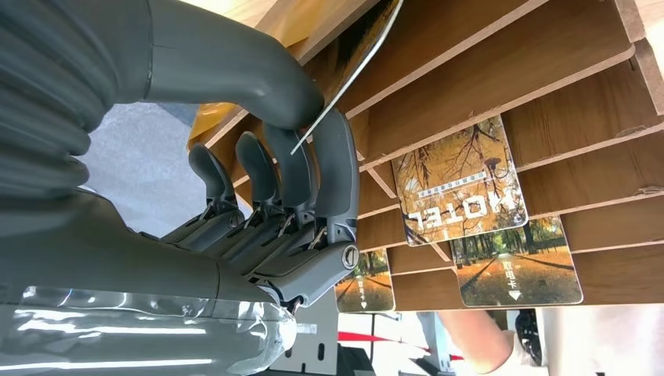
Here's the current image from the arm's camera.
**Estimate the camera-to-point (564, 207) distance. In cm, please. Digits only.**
12.5

